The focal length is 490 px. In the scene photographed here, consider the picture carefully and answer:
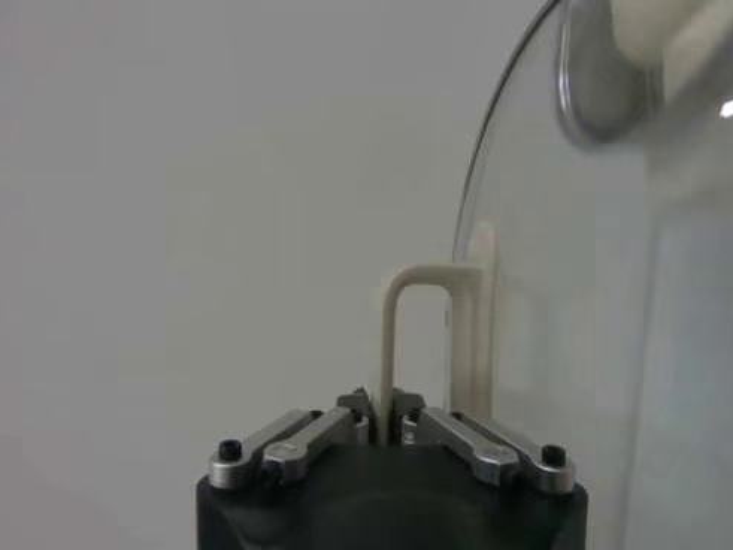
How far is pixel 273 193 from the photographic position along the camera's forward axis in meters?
0.592

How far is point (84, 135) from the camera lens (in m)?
0.587

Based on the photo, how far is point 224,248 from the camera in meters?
0.591

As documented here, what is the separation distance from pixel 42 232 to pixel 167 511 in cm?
37.0

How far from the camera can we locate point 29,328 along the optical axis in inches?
23.08

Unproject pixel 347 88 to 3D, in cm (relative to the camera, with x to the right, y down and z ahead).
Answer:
(-2.4, -22.5, 59.5)

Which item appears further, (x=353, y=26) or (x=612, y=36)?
(x=353, y=26)

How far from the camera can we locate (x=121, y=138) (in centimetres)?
58.8

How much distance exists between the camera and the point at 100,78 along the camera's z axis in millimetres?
588

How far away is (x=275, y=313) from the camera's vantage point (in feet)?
1.932

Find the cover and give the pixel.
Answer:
(657, 329)

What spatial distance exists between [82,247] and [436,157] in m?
0.442

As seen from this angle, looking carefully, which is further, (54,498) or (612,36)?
(54,498)

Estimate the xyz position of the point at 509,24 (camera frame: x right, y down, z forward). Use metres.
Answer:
(0.174, -0.303, 0.597)

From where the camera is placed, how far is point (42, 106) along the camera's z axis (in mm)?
587

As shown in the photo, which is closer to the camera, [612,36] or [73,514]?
[612,36]

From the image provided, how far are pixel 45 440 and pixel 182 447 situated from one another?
17.1 cm

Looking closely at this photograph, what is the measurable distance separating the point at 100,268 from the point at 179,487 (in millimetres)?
282
